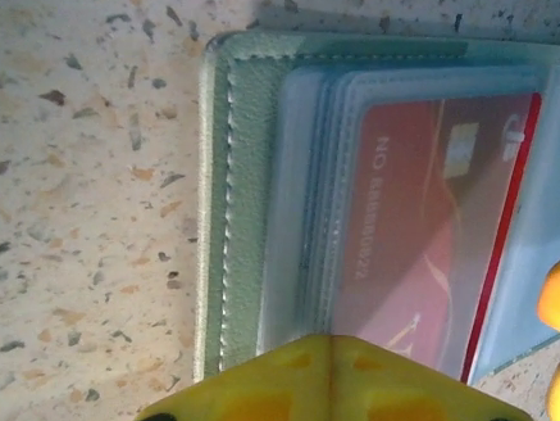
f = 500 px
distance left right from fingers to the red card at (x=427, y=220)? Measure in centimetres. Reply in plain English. The side-to-side move that centers the gripper on the red card at (x=427, y=220) is 1.9 cm right.
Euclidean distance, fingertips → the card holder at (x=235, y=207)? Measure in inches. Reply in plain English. Distance from the claw tips to the card holder at (x=235, y=207) is estimated at 1.4 in.
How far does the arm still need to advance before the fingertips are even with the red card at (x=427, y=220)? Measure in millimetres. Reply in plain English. Measured along the approach axis, the fingertips are short of the red card at (x=427, y=220) by 19 mm.
